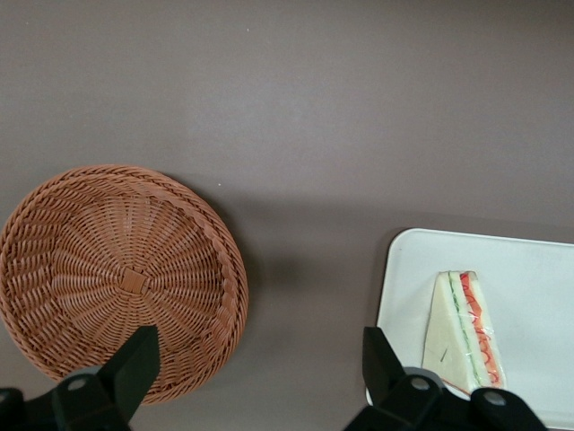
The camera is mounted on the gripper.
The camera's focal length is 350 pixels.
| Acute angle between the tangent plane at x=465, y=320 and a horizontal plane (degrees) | 47 |
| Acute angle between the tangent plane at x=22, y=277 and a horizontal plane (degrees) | 64 |
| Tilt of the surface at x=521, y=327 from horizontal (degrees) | 1 |
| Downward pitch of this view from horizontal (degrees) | 81 |
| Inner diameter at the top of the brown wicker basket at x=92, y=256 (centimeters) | 26.8 |
